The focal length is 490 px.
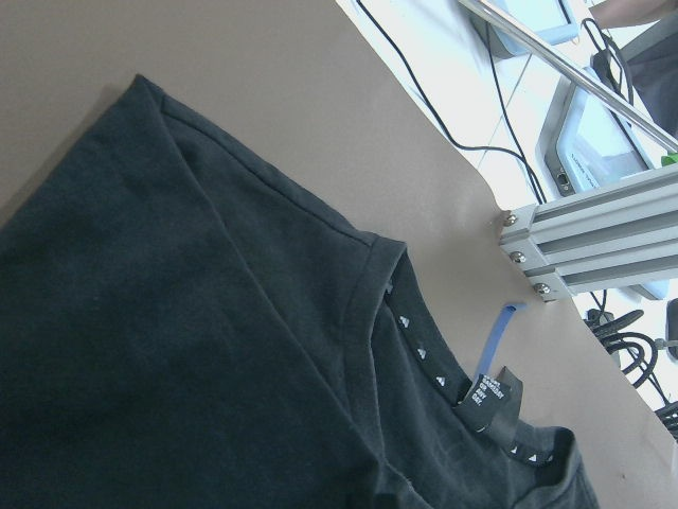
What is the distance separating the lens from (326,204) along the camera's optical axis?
0.252m

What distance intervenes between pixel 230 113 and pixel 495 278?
0.203 m

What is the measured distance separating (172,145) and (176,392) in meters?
0.099

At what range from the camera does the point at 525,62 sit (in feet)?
2.175

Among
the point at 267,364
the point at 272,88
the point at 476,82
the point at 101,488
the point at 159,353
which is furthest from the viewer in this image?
the point at 476,82

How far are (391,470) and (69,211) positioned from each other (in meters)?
0.183

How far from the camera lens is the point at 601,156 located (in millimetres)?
684

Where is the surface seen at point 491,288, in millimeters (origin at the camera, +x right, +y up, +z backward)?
(101, -21, -328)

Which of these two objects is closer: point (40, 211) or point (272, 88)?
point (40, 211)

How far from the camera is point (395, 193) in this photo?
292 mm

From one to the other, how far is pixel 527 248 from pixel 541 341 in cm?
7.4

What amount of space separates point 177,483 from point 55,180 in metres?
0.117

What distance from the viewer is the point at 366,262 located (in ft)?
0.822

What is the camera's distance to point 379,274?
0.252m

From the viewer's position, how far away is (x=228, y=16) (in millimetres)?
244

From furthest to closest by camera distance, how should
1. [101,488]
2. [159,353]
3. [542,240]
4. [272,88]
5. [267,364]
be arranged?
[542,240] > [272,88] > [267,364] > [159,353] > [101,488]

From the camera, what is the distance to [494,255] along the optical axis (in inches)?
13.26

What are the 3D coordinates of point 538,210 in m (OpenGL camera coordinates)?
(0.134, 0.032, -0.331)

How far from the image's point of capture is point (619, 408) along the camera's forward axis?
40.2 centimetres

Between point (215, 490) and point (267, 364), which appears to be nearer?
point (215, 490)

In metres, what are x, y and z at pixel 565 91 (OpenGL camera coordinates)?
(0.328, 0.241, -0.715)

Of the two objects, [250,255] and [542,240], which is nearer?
[250,255]

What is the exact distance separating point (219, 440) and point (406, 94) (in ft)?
0.764
